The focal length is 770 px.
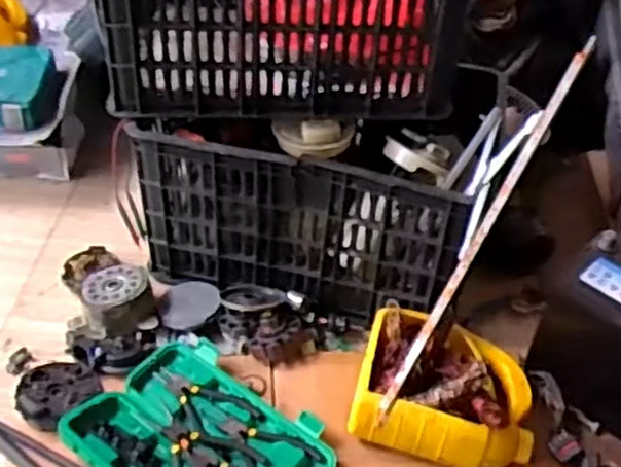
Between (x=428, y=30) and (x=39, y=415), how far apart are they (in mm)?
723

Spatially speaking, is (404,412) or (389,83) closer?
(404,412)

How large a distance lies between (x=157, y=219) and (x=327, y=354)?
33.4 cm

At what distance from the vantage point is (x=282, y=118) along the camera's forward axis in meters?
1.117

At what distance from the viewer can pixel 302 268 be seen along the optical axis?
45.49 inches

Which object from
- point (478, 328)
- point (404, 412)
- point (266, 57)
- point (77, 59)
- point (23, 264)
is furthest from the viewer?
point (77, 59)

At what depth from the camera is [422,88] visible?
3.558 ft

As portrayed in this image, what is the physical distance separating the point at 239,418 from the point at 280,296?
0.207m

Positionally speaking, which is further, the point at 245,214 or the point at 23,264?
the point at 23,264

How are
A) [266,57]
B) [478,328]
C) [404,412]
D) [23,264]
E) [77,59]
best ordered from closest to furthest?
[404,412] → [266,57] → [478,328] → [23,264] → [77,59]

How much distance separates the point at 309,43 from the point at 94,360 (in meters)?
0.534

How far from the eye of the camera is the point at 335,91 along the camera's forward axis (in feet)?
3.582

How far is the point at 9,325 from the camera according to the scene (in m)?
1.161

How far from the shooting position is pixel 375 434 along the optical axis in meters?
0.957

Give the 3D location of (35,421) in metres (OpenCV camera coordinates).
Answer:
(-0.359, 0.244, 1.011)

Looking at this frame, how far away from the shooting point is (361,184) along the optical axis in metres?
1.030

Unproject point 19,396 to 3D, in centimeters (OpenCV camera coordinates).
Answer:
(-38.8, 21.6, 102.8)

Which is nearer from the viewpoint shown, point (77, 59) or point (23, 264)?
point (23, 264)

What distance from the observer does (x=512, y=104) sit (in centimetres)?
142.5

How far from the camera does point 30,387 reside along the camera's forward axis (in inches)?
40.95

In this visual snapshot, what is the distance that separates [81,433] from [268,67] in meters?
0.540

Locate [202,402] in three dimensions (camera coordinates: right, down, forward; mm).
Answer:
(-144, 224, 1028)

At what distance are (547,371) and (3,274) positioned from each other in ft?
3.070
